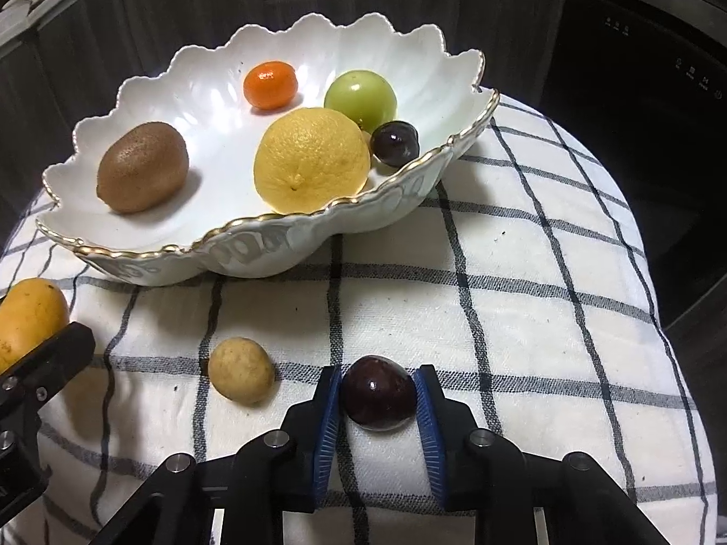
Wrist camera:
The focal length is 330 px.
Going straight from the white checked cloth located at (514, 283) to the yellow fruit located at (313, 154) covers 11.3cm.
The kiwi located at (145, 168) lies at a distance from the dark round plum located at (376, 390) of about 17.1cm.
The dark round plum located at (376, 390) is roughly 2.8cm across.
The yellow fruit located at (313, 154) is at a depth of 12.6cm.
